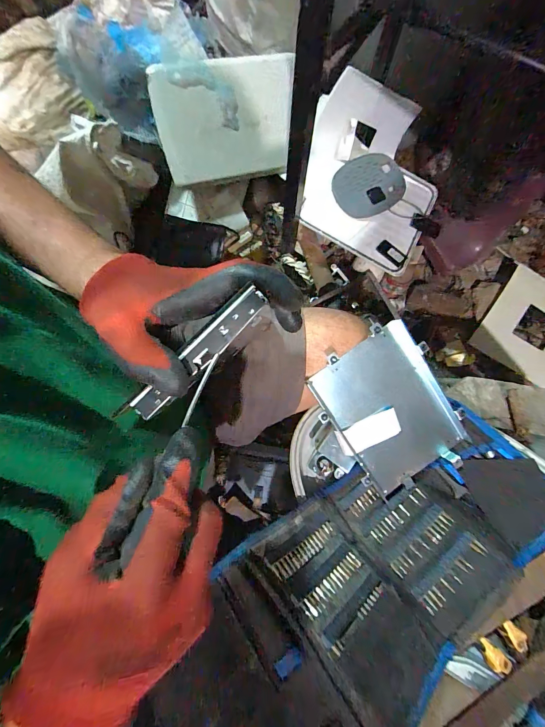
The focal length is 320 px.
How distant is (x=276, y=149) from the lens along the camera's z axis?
2.474ft

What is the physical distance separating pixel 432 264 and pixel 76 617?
100.4 cm

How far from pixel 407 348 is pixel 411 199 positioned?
2.056ft

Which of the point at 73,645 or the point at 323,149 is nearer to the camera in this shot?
the point at 73,645

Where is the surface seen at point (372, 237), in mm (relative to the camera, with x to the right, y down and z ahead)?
(251, -316, 803)

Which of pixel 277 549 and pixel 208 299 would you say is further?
pixel 277 549

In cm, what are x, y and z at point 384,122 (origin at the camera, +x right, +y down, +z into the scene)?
(27.3, -58.7, 77.8)

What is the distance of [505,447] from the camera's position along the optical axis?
0.42 meters

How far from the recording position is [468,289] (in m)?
0.90

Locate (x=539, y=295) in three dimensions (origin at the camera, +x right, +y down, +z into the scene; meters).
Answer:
(0.718, -0.184, 0.859)

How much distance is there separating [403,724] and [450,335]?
788mm

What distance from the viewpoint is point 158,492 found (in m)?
0.17

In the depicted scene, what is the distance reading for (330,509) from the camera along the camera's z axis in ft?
1.42

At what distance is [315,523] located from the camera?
410 millimetres

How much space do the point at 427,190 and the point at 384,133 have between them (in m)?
0.19

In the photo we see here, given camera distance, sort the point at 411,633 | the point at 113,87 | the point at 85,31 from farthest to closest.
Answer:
the point at 113,87 → the point at 85,31 → the point at 411,633

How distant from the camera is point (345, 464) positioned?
43.7cm

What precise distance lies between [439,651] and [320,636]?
0.14m

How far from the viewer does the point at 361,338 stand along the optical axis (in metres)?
0.40

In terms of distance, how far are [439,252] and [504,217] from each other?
153 mm

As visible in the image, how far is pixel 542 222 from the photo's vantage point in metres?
0.97

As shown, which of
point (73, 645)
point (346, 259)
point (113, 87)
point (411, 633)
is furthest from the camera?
point (346, 259)

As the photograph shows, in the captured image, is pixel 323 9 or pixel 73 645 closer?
pixel 73 645
